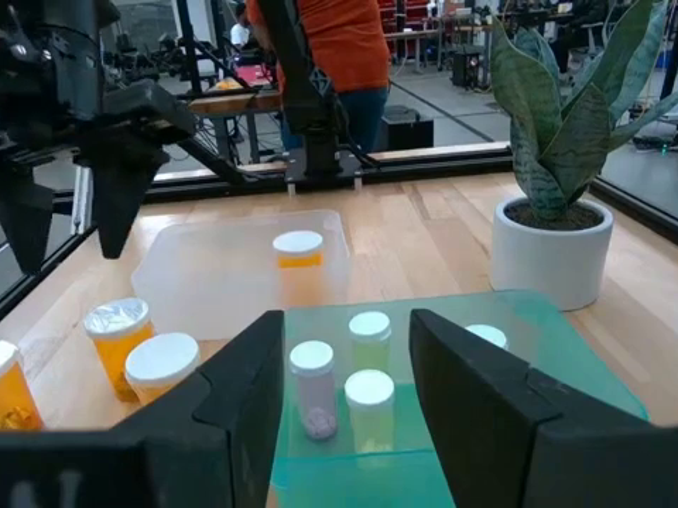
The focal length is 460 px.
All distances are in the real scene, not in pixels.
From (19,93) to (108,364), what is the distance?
185 mm

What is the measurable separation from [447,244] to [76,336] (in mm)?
396

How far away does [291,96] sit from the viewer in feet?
2.146

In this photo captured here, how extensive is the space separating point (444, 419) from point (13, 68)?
0.974 ft

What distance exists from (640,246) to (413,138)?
1573 mm

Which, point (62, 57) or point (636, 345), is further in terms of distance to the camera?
point (636, 345)

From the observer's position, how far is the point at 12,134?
0.272 meters

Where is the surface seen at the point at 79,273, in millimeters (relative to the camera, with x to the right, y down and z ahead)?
(-315, 23, 536)

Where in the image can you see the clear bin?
(192, 268)

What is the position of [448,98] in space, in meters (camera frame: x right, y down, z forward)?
(0.973, -1.398, 4.175)

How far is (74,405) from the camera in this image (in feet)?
1.095

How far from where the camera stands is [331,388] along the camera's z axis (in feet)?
0.874

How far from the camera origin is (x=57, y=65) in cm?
26.3

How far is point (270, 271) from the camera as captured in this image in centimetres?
36.9

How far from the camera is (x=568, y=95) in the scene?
0.342 m

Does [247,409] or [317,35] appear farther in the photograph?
[317,35]

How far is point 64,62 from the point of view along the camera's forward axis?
264 mm

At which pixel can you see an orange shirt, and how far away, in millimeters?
(355, 54), 1109 millimeters

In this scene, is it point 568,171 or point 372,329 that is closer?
point 372,329
